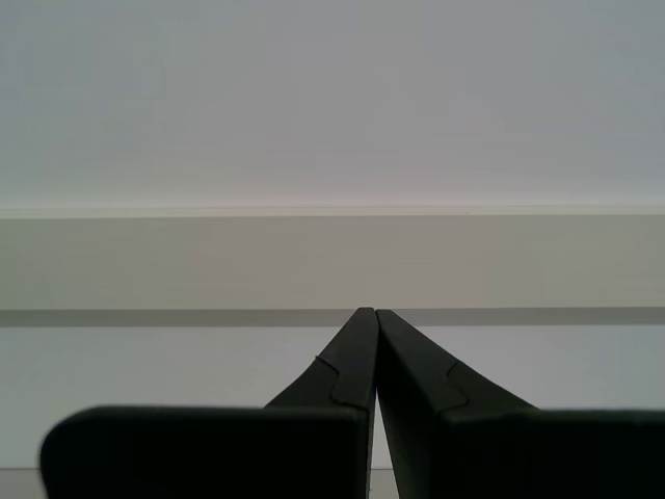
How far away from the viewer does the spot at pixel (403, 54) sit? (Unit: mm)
The depth is 394 mm.
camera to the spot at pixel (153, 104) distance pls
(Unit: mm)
Approximately 410 mm.
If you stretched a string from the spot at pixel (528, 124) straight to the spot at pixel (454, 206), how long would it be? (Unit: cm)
Roughly 10.8 cm.
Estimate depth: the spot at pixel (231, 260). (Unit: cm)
Around 44.7 cm.
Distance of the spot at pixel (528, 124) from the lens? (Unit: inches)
Approximately 16.1 in.
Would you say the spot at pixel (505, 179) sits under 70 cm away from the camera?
yes
